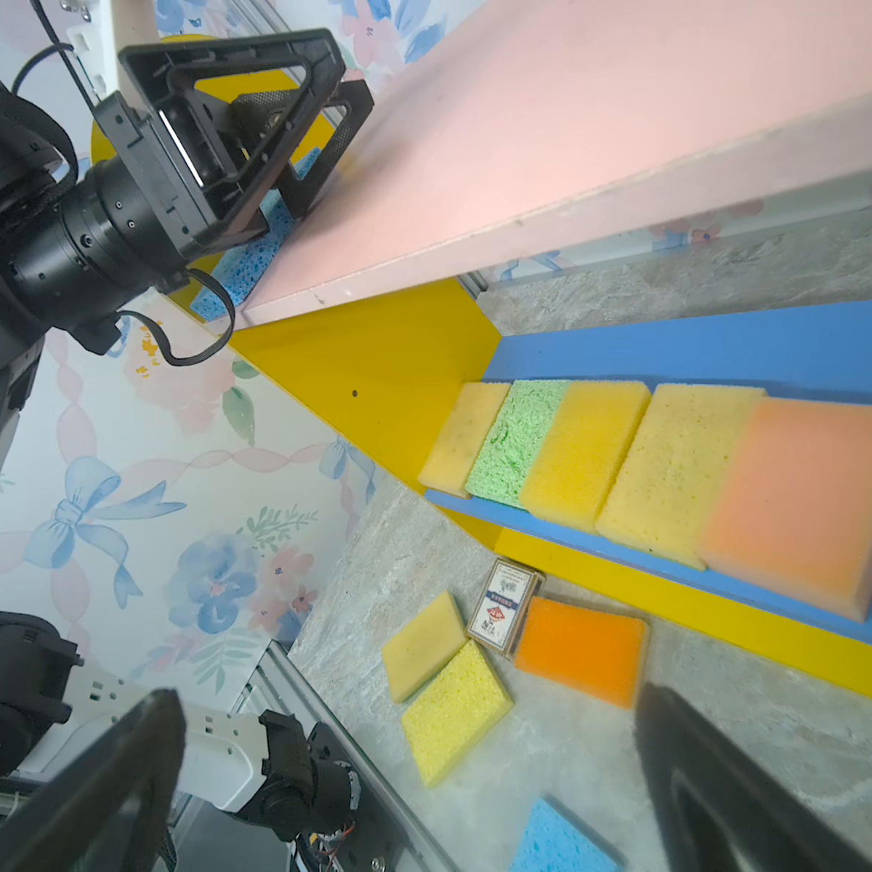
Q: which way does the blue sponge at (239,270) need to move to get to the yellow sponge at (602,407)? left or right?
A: Right.
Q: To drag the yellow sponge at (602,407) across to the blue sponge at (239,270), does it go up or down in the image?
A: Up.
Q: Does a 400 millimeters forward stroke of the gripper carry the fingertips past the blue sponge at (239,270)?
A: Yes.
